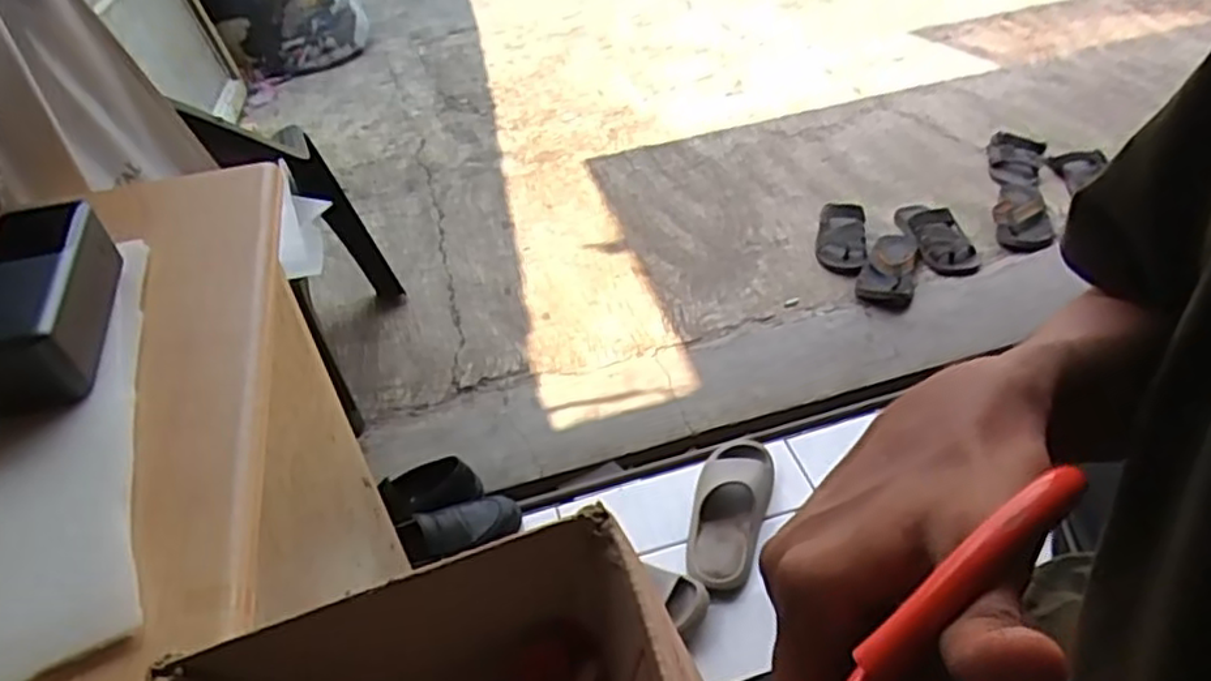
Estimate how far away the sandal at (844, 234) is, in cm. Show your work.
Endpoints: (841, 203), (842, 275)
Actual size ~ 15.9 cm
Size in pixels = sqrt((842 - 841)**2 + (275 - 203)**2) = 72 px
Focal length ~ 800 px
Distance from the camera = focal length * actual size / size in pixels = 800 * 15.9 / 72 = 176.7 cm
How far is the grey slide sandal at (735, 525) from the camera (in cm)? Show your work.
Endpoints: (752, 439), (708, 590)
Actual size ~ 24.0 cm
Size in pixels = sqrt((752 - 708)**2 + (590 - 439)**2) = 157 px
Distance from the camera = focal length * actual size / size in pixels = 800 * 24.0 / 157 = 122.3 cm
